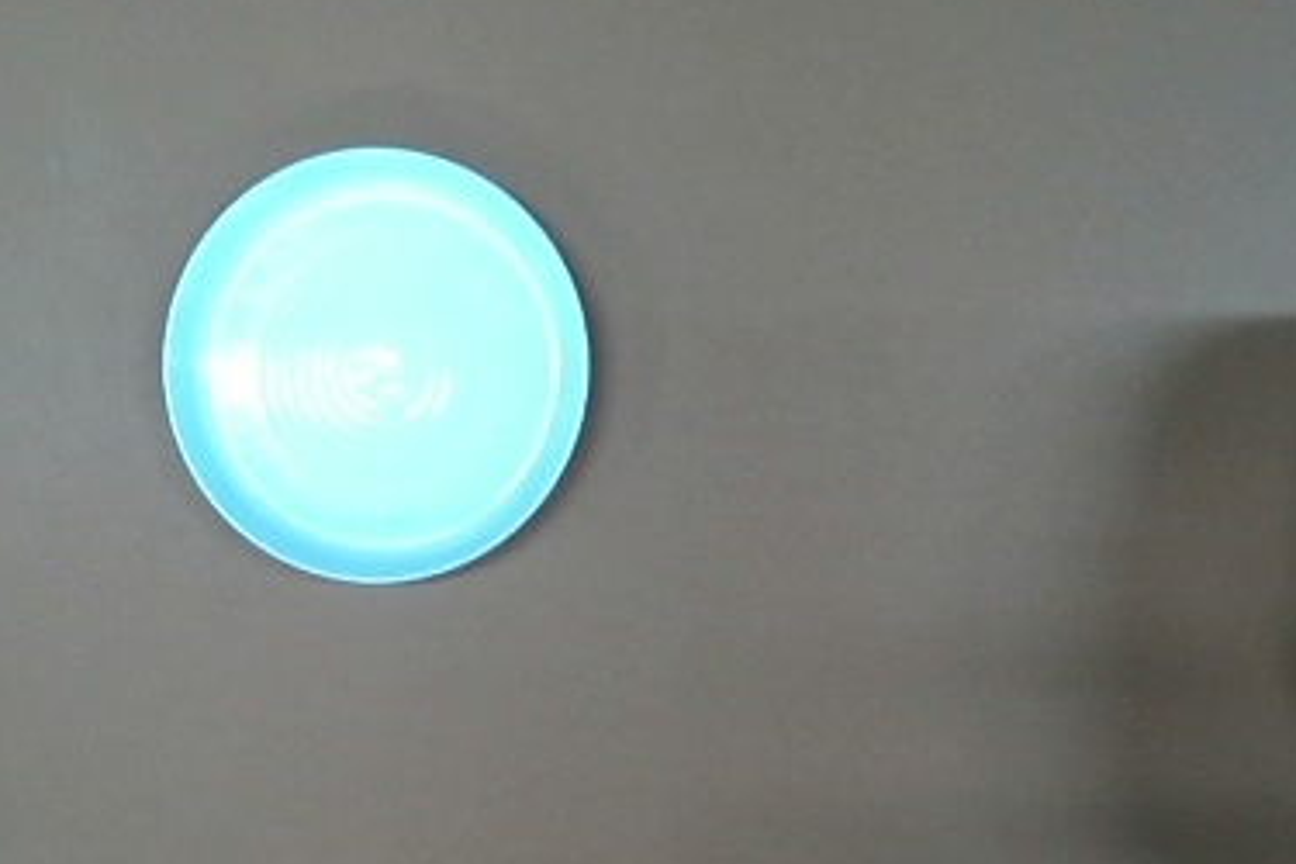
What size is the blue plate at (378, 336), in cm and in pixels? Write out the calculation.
Real size ≈ 18.5 cm
Edges: (378, 150), (378, 582)
Size in the image = 582 - 150 = 432 px
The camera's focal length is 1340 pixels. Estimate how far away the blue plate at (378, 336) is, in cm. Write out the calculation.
Distance = focal length × real size / size in the image = 1340 × 18.5 / 432 = 57.4 cm
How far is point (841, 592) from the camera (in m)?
0.594
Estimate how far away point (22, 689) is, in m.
0.616
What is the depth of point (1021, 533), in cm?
58.8
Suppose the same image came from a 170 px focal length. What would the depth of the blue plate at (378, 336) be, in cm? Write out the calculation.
Distance = focal length × real size / size in the image = 170 × 18.5 / 432 = 7.3 cm
